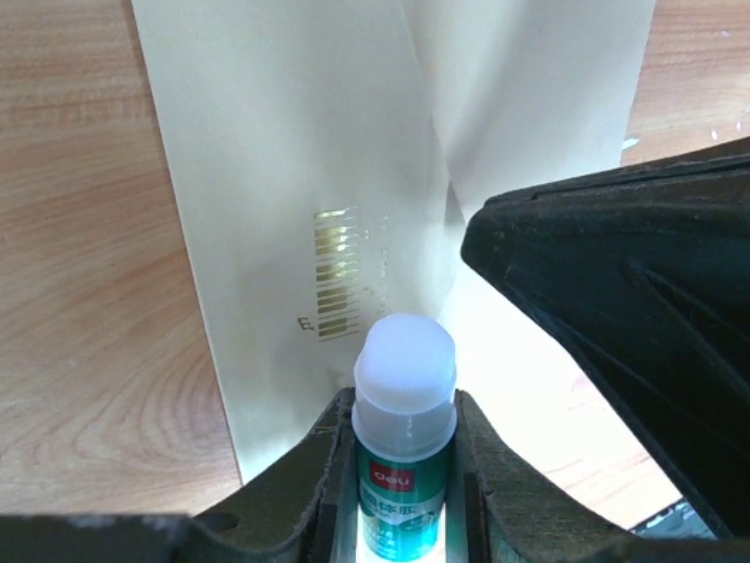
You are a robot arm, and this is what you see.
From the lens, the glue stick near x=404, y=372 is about ten centimetres away.
